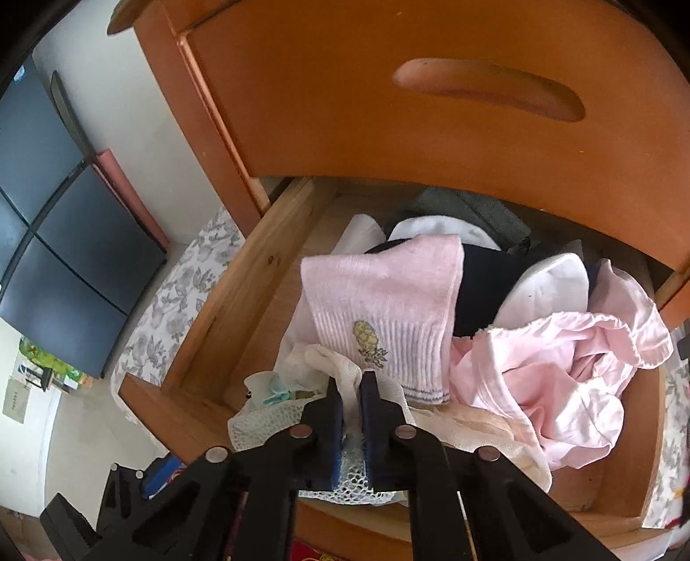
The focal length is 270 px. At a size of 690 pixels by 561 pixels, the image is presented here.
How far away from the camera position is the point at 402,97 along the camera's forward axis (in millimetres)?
120

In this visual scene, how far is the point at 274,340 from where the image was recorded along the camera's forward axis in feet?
0.749

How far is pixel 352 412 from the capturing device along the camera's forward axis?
93 millimetres

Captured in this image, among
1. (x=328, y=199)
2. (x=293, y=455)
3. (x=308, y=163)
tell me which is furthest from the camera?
(x=328, y=199)

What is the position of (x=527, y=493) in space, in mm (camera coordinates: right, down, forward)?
(45, 51, 39)

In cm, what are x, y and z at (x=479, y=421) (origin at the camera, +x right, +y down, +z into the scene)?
(6.0, 6.1, 9.7)

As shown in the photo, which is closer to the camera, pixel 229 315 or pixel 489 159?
pixel 489 159

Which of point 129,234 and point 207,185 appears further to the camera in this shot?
point 129,234

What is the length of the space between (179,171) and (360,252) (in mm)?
1042

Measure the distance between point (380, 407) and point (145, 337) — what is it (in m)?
0.642

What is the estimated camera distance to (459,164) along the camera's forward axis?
14.0cm

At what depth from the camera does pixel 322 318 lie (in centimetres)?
14.5

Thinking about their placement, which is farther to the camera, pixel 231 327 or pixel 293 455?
pixel 231 327

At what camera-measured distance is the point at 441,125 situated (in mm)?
125

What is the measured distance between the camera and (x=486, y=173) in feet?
0.444

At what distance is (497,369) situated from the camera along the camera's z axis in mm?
91

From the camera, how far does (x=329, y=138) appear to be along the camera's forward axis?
0.529ft

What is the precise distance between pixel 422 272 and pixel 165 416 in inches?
6.18

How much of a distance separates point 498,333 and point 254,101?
199 millimetres

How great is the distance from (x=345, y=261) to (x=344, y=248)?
0.236 feet

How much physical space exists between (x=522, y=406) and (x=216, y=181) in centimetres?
29.0

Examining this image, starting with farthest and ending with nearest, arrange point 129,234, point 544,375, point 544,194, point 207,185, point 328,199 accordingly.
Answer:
point 129,234 > point 207,185 > point 328,199 > point 544,194 > point 544,375

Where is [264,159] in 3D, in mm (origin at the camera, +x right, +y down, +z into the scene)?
(-65, -99, 197)
